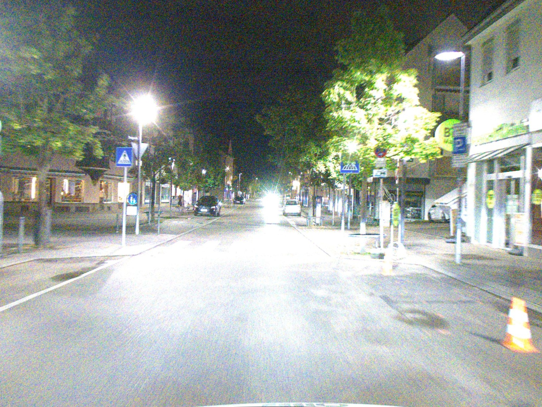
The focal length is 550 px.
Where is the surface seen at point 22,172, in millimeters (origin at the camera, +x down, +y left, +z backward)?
(-2226, 18581, -41158)

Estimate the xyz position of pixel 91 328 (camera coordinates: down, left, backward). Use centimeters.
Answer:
(146, 220, -675)

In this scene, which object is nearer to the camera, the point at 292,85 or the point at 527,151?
the point at 527,151

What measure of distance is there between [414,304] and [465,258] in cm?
692

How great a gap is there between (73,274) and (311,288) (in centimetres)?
513

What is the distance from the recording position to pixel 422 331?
259 inches

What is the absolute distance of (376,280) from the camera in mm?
10908

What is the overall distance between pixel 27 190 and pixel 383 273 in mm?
40988

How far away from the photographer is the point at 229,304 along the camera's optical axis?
8.30m

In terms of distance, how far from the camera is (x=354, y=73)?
15.1 m

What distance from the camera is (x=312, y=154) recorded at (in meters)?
31.1

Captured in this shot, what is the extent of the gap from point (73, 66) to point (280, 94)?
18689 millimetres

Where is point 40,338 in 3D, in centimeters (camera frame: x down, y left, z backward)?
(145, 261, -622)

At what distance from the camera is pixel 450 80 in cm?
3491

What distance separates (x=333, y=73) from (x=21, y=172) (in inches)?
1260

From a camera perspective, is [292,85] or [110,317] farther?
[292,85]

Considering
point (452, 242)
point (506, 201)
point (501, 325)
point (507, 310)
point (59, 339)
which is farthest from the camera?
point (452, 242)

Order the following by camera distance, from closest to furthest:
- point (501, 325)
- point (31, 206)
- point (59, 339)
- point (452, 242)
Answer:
point (59, 339) → point (501, 325) → point (452, 242) → point (31, 206)

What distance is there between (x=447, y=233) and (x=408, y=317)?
17.0m

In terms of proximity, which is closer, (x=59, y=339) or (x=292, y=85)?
(x=59, y=339)

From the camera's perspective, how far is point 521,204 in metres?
16.8

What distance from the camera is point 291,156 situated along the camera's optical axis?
31728 millimetres

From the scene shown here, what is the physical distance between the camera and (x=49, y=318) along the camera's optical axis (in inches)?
287
